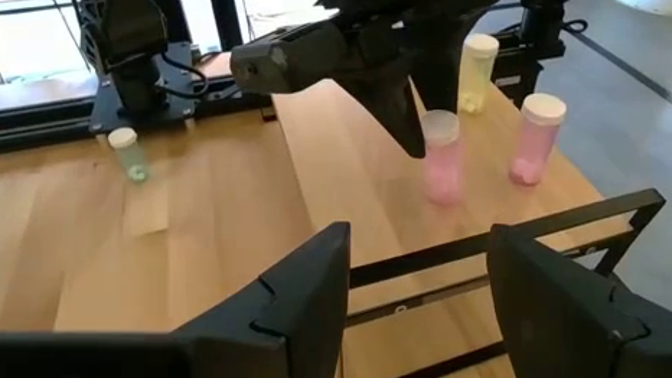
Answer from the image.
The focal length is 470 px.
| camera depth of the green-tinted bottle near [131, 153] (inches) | 21.3 |
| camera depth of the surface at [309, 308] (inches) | 2.7 |
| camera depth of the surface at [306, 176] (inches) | 13.3 |
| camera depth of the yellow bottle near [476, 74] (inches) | 14.2 |
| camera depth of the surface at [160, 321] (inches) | 16.9 |
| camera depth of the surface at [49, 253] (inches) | 19.5 |
